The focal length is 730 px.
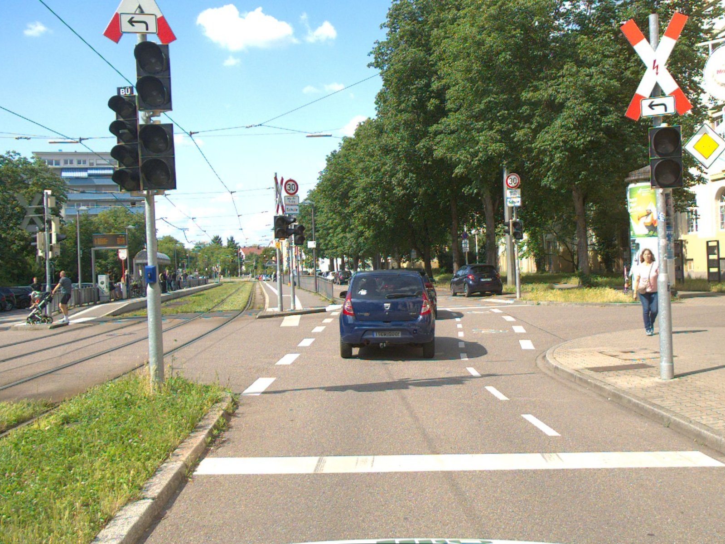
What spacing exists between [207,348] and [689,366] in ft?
30.6

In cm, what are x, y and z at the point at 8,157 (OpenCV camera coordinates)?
(-3179, -979, 6727)

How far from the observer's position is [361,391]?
9.45 meters

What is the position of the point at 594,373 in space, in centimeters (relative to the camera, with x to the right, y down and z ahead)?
(322, 134, 1006)

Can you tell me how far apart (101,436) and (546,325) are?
1382cm

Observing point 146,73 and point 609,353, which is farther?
point 609,353

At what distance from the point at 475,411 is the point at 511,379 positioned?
2492 mm

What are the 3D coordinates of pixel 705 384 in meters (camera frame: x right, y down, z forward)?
(4.11, 1.29, 8.61)

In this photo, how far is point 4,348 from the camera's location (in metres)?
17.6

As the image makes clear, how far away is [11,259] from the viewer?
6418 cm

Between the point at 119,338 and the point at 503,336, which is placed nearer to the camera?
the point at 503,336

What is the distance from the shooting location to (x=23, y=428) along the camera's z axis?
795cm

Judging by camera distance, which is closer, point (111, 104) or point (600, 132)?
point (111, 104)

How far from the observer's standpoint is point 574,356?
12.0 metres

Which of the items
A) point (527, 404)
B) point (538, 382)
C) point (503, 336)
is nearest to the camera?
point (527, 404)

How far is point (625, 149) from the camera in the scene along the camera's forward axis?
87.1 feet

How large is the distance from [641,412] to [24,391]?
8030 mm

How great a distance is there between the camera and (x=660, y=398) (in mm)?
8123

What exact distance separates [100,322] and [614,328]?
708 inches

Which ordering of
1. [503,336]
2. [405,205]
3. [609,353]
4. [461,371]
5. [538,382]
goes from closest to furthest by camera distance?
[538,382], [461,371], [609,353], [503,336], [405,205]

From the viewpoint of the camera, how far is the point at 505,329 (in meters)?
17.7

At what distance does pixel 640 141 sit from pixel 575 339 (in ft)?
54.3

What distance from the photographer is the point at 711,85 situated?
38.5ft
